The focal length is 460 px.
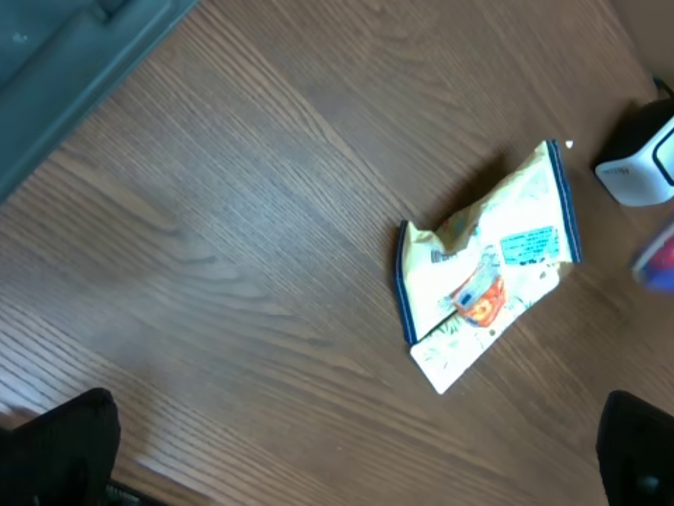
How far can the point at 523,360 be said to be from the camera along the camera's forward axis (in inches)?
22.25

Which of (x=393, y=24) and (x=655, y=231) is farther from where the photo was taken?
(x=655, y=231)

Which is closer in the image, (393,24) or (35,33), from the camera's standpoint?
(35,33)

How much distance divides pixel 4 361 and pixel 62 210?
0.410ft

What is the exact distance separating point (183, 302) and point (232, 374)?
0.08 meters

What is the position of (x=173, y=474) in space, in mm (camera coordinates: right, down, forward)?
(-149, 201, 417)

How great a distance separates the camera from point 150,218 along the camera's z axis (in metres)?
0.38

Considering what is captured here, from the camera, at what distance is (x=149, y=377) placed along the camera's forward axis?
39.9 cm

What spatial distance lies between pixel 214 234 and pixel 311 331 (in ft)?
0.43

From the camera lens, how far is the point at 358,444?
0.49 metres

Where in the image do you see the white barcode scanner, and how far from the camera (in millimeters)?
(667, 148), 520 millimeters

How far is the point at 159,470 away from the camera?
1.350 ft

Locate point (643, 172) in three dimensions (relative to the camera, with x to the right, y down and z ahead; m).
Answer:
(0.366, -0.096, 0.528)

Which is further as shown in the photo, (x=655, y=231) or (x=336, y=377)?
(x=655, y=231)

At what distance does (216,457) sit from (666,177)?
1.951 feet

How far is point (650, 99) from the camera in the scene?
0.60 m

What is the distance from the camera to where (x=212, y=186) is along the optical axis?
399mm

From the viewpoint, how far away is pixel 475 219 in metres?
0.45
